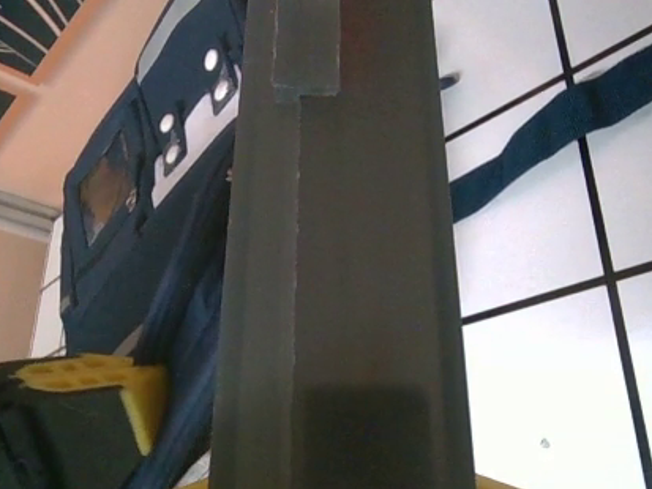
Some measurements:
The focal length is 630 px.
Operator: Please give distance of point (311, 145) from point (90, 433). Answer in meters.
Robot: 0.218m.
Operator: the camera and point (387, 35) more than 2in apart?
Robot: Yes.
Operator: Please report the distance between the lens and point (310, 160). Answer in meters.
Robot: 0.072m.
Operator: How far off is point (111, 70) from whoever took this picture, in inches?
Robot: 24.5in.
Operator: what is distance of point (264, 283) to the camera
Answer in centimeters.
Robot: 6.6cm.
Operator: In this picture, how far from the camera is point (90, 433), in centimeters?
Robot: 24.9cm.
